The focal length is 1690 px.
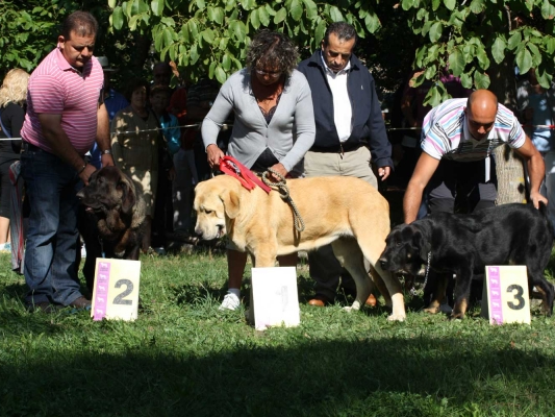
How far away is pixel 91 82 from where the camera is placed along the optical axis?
12.6 meters

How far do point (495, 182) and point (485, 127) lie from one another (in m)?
2.14

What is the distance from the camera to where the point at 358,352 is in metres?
10.0

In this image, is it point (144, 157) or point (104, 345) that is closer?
point (104, 345)

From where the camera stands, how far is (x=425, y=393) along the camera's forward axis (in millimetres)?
8395

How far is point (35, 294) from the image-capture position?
42.3 ft

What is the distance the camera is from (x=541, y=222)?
12.9 m

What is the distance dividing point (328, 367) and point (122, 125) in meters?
12.5

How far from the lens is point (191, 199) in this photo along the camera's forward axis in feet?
81.9

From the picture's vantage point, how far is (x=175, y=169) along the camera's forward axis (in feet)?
78.0

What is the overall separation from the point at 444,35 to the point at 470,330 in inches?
321

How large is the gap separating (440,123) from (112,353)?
13.6ft

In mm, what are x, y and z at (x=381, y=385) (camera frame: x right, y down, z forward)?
(534, 905, 8661)

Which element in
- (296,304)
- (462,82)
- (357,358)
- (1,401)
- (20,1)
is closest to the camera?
(1,401)

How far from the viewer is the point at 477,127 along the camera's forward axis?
12586mm

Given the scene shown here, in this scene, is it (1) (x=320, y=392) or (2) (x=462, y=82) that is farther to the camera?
(2) (x=462, y=82)

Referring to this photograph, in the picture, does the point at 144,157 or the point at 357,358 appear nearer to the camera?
the point at 357,358

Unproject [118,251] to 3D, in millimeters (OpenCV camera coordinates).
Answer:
(-1276, 346, 13546)

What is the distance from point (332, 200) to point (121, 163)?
903 cm

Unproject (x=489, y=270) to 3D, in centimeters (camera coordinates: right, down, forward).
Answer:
(152, 44, 1205)

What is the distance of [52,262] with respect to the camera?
43.4ft

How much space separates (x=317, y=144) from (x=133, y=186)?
5.36ft

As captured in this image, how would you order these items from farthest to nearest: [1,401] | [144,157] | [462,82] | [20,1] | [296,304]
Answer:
[20,1] → [144,157] → [462,82] → [296,304] → [1,401]
